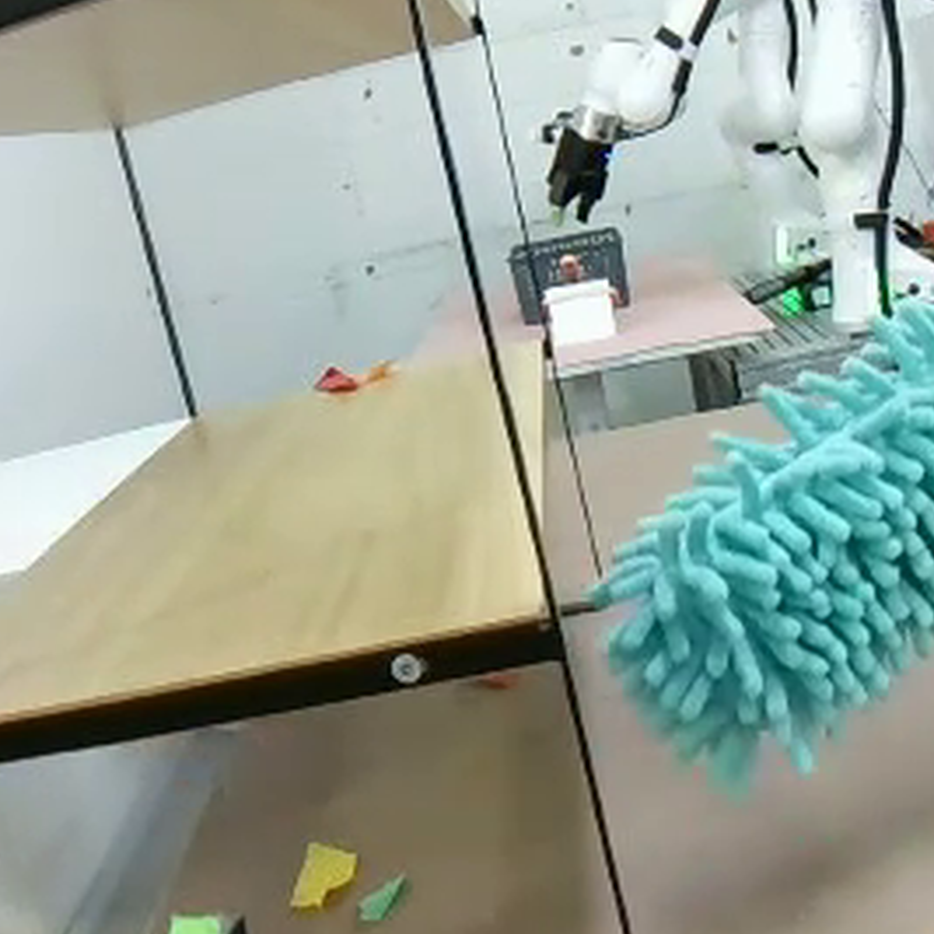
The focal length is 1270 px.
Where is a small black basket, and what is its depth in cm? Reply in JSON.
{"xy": [592, 250], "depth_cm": 214.5}
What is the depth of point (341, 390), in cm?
66.2
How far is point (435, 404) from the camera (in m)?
0.57
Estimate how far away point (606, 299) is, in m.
2.04
